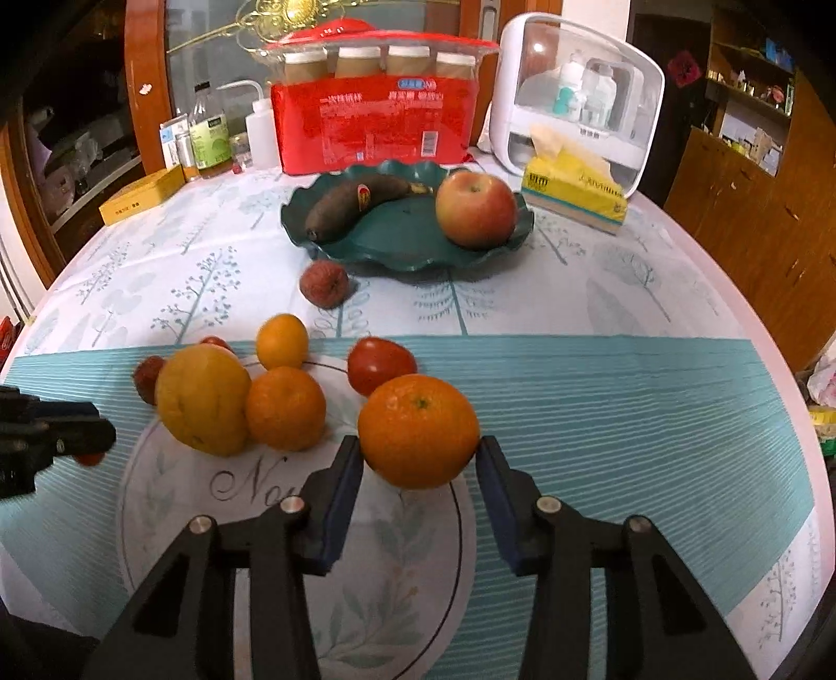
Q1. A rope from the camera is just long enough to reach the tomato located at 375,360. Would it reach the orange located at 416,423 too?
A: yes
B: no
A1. A

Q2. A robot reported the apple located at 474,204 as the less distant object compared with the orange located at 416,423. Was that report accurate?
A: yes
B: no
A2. B

